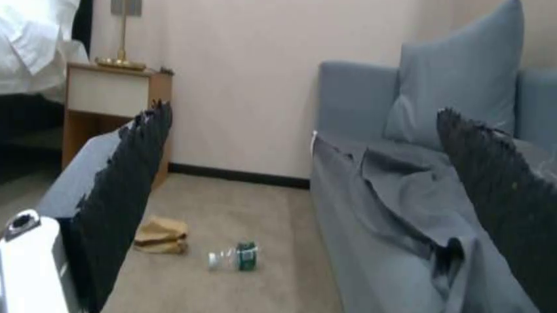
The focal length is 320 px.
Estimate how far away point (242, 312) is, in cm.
85.3
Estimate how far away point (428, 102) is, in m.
1.394
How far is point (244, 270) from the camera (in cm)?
103.0
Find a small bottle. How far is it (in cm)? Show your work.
Position in the image: (240, 258)
Opposite edges: (208, 256), (257, 256)
Size in the image = 257 - 208 = 49 px
Real size: about 15.4 cm
Distance from the camera = focal length * real size / size in the image = 320 * 15.4 / 49 = 100.6 cm
